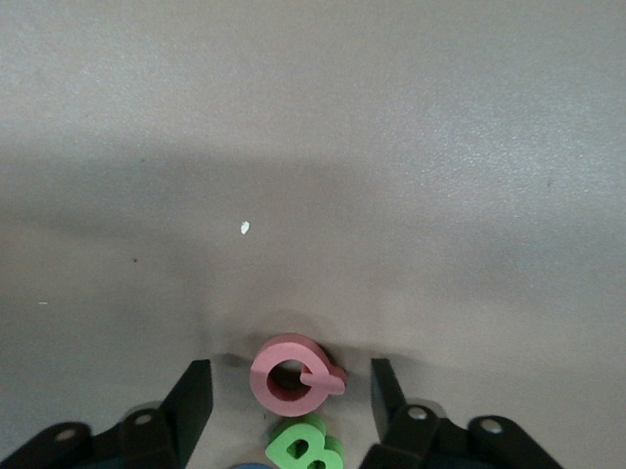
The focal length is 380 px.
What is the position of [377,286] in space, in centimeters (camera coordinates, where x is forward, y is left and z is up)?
(15.1, -2.5, -2.0)

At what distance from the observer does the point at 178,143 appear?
14.5cm

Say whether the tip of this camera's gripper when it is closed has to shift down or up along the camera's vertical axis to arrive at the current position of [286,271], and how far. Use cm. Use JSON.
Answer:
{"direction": "up", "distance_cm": 4.6}

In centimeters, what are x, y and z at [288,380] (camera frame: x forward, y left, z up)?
(15.9, 1.2, -6.1)

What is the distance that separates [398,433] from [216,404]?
0.092m

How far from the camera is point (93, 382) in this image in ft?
0.537

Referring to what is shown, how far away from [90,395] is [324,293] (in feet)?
0.372

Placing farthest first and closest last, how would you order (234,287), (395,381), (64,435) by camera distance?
(234,287)
(395,381)
(64,435)

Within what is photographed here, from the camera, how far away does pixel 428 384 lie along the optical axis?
6.18 inches

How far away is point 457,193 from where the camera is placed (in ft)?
0.470

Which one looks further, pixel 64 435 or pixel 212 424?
pixel 212 424

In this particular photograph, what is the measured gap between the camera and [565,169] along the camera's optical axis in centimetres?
14.0

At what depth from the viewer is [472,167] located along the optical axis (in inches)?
5.57

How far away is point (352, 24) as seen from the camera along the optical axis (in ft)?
0.443

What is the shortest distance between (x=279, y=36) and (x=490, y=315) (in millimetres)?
134

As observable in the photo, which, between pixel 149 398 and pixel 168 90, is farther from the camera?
pixel 149 398

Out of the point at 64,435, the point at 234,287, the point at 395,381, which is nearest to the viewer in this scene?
the point at 64,435

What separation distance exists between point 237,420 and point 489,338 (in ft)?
0.368

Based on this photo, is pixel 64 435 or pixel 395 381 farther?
pixel 395 381

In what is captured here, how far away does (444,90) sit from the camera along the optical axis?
0.450ft

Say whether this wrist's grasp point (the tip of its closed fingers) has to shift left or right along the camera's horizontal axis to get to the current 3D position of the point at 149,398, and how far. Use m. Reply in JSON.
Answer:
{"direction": "left", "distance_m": 0.062}

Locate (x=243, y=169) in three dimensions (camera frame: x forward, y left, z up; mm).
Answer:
(145, 28, 26)

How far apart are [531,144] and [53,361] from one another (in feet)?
0.704

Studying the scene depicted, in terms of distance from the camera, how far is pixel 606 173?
14.0 centimetres

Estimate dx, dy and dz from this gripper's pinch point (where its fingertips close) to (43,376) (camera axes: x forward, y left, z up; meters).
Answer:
(0.001, 0.108, -0.002)

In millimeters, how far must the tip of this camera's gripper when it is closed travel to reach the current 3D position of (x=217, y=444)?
46

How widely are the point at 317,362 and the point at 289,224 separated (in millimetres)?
55
